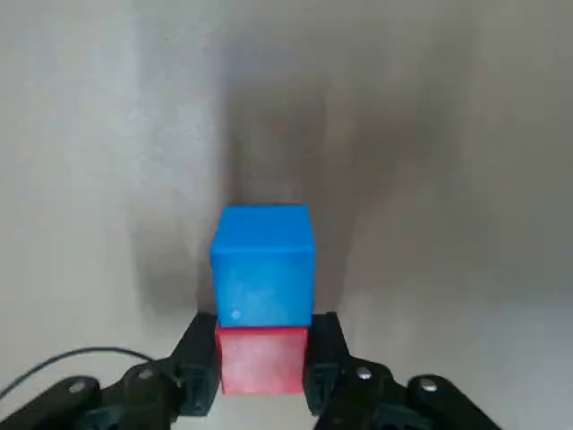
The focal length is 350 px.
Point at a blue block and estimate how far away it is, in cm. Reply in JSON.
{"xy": [263, 244], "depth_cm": 11.4}
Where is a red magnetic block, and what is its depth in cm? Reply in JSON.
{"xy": [261, 358], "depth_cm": 12.3}
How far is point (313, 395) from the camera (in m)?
0.11
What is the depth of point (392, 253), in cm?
16.6
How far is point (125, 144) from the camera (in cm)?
13.9
